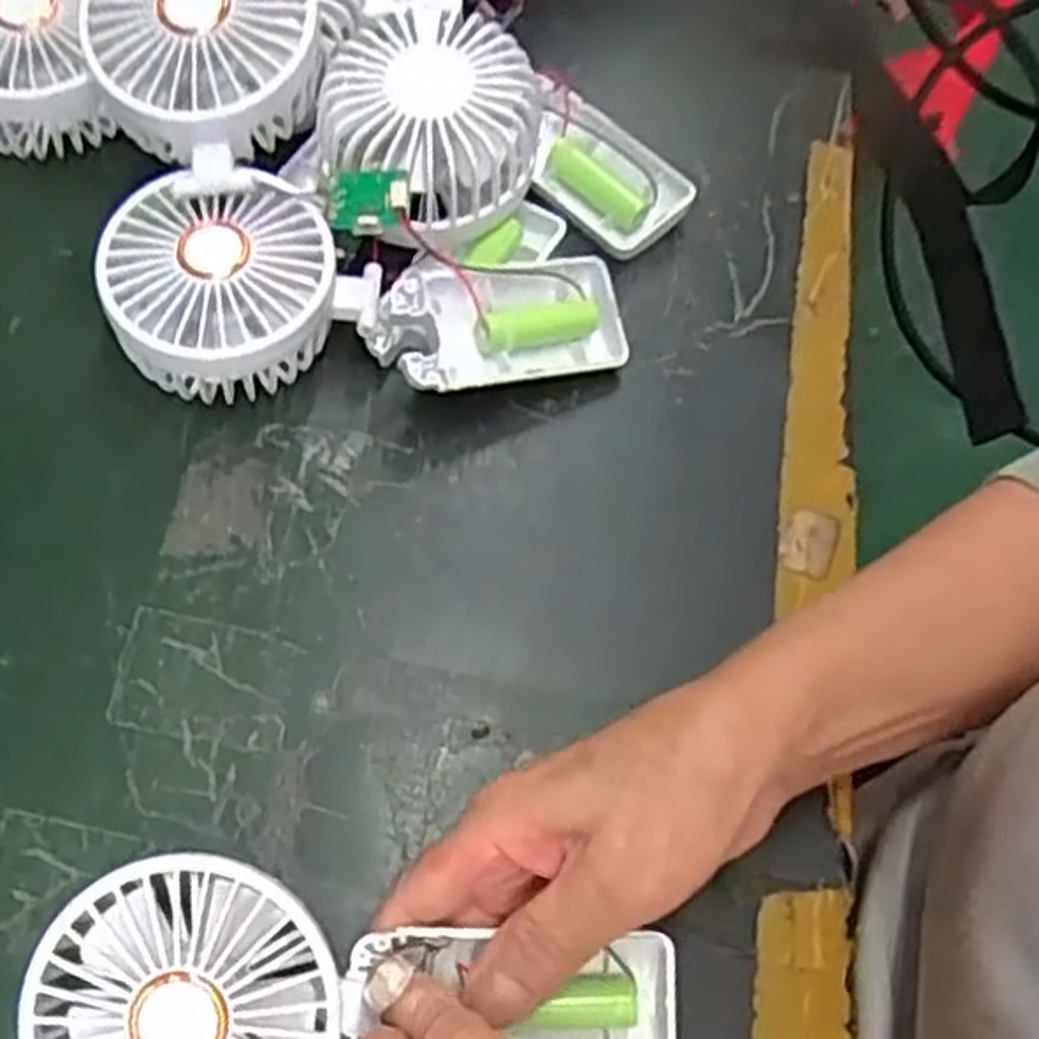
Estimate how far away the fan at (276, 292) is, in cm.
40.6
